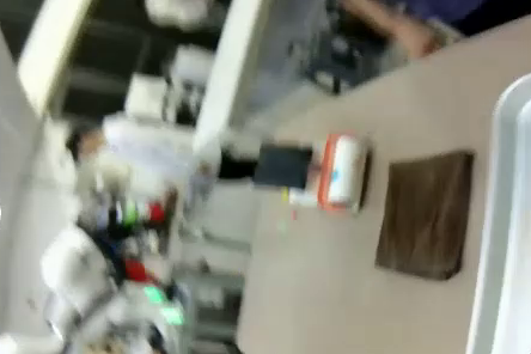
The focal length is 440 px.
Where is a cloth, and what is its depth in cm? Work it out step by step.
Location: (423, 230)
Edges: (416, 275), (434, 157)
Size in the image = sqrt((434 - 416)^2 + (275 - 157)^2) = 119 px
Actual size ≈ 15.6 cm
Depth = focal length * actual size / size in the image = 440 * 15.6 / 119 = 57.7 cm
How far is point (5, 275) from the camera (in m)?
4.566
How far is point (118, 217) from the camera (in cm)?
77.9
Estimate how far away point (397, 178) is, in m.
0.613
